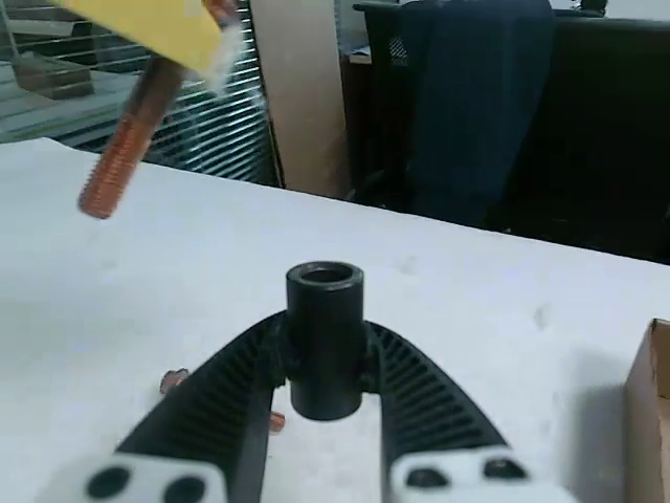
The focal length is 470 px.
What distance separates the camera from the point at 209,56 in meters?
0.104

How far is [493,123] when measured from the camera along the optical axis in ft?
1.427

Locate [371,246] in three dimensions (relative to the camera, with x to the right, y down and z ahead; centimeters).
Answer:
(2.2, -0.5, 40.3)

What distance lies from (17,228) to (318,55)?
909 mm

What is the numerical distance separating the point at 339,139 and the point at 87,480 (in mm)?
1355

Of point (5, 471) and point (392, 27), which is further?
point (392, 27)

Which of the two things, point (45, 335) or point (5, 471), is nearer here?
point (5, 471)

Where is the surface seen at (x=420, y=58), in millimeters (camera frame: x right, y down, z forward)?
(73, -188, 459)

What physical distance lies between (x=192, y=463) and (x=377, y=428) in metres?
0.186

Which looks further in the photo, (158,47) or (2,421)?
(2,421)

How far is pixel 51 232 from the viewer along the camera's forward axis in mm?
423

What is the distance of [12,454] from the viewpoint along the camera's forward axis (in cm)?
23.1

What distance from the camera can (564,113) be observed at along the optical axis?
0.488 m

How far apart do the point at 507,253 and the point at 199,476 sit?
14.27 inches

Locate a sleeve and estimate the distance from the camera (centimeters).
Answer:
(325, 313), 11.6 centimeters

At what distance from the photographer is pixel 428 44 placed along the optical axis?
1.453 feet

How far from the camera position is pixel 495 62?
410 mm

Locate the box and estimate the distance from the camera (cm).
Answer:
(654,419), 20.6 cm

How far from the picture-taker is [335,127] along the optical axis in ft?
4.391
